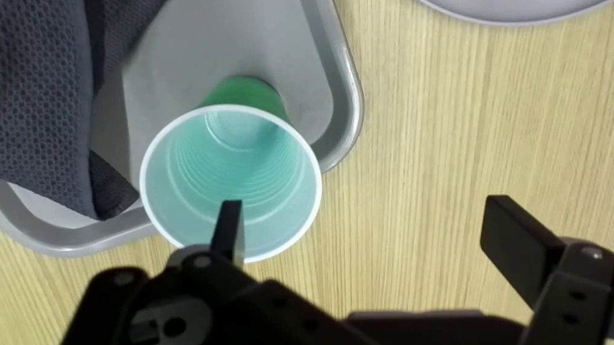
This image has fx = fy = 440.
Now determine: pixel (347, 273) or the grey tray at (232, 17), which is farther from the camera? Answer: Probably pixel (347, 273).
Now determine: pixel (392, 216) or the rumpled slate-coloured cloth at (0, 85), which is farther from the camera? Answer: Probably pixel (392, 216).
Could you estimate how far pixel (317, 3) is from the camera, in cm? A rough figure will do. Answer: About 29 centimetres.
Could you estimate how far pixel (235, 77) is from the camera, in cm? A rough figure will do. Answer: Around 31 centimetres.
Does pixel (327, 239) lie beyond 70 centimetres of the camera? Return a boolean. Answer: False
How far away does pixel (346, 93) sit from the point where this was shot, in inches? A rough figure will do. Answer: Around 12 inches.
